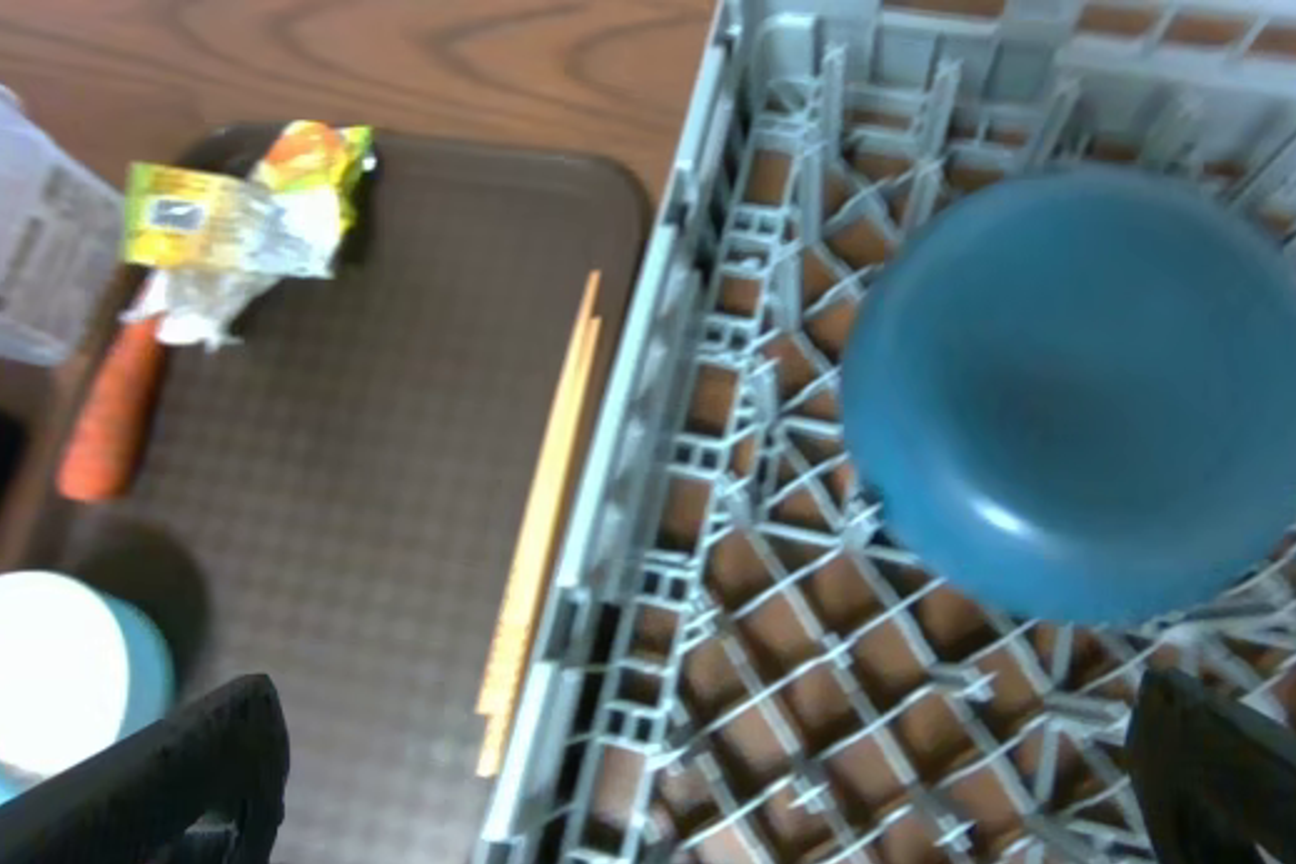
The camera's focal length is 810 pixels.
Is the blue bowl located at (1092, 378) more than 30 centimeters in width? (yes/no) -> no
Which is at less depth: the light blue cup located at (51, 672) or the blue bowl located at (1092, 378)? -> blue bowl
